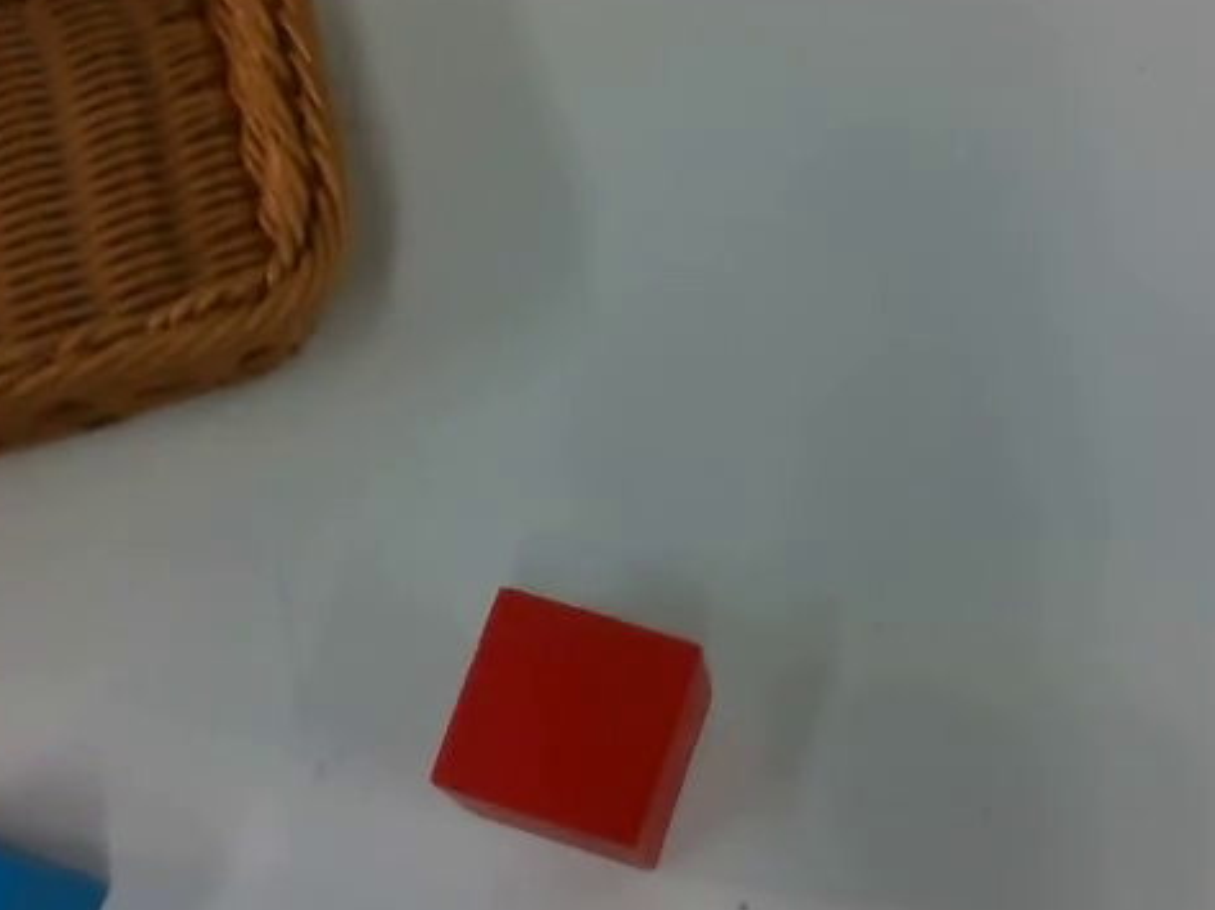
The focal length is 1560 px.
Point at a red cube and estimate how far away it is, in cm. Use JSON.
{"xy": [574, 723], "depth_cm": 34.5}
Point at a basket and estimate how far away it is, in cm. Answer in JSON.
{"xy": [229, 302], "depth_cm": 36.0}
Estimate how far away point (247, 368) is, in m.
0.41
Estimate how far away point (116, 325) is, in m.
0.36
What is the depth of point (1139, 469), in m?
0.41
